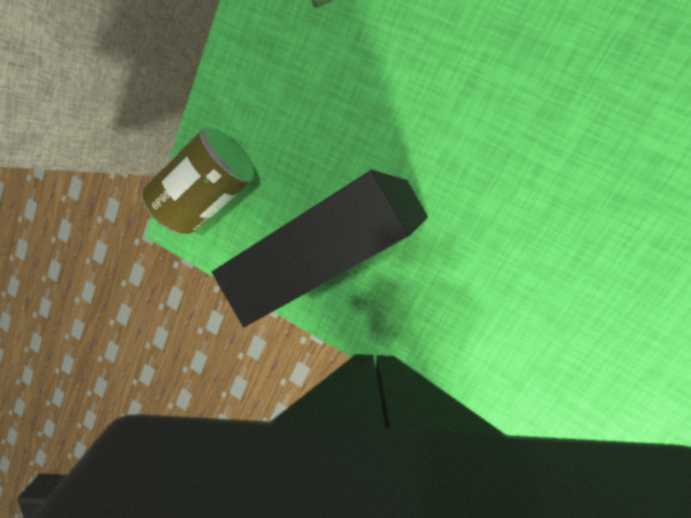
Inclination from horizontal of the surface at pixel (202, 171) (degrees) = 15
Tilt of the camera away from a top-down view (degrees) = 18
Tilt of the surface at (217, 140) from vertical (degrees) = 0
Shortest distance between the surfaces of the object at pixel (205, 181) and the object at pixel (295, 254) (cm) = 8.9
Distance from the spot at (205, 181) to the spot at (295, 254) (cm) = 20.7
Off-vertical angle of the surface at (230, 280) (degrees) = 90
